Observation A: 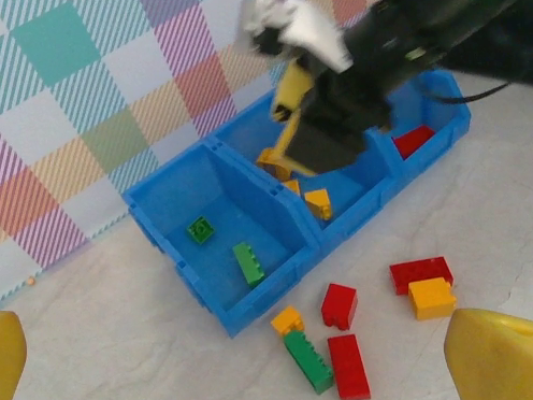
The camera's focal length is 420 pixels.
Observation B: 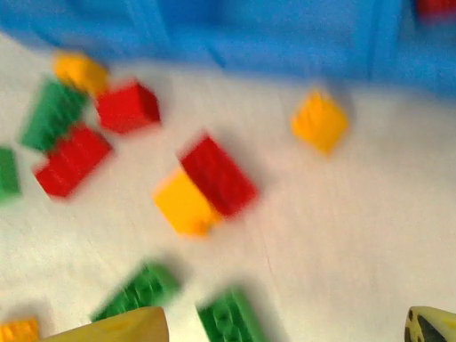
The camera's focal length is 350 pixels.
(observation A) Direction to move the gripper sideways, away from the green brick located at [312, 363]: left.
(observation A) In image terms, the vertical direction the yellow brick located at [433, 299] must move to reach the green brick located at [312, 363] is down.
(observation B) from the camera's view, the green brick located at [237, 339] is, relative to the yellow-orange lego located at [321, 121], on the left.
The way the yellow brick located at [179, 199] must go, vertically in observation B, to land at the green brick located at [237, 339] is down.
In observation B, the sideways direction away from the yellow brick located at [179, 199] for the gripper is right.
